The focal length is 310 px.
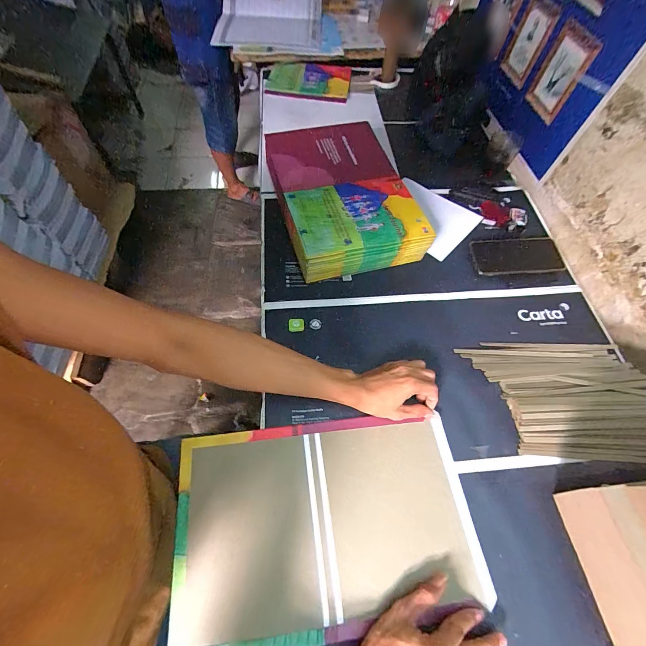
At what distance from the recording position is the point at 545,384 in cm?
50.6

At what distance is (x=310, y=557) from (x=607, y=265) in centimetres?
78.8

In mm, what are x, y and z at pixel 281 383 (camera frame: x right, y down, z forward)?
(-54, 79, 408)

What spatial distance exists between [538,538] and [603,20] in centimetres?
101.2

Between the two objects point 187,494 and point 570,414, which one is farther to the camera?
point 570,414

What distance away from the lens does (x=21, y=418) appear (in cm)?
24.7

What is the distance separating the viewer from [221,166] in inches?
74.34

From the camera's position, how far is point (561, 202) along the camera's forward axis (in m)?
0.76

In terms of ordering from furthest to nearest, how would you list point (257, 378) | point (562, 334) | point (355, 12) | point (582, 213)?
point (355, 12)
point (582, 213)
point (562, 334)
point (257, 378)

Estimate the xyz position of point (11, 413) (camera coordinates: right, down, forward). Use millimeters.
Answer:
(-238, 69, 239)

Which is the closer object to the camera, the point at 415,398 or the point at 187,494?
the point at 187,494

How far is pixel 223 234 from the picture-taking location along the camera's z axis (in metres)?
1.79

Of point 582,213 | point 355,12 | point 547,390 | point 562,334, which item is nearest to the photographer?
point 547,390

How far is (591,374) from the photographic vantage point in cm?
52.2

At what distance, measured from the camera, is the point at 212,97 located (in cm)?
131.2

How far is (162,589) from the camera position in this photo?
394 millimetres

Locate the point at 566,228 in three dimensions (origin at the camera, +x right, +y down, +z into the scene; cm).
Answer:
(58.0, -22.5, 74.4)

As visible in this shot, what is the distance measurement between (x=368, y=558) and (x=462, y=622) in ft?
0.37

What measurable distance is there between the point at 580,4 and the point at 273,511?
4.053 feet

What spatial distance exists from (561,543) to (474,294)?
396 mm

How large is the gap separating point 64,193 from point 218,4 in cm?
88.2

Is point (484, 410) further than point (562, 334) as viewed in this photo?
No

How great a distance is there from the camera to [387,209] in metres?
0.59
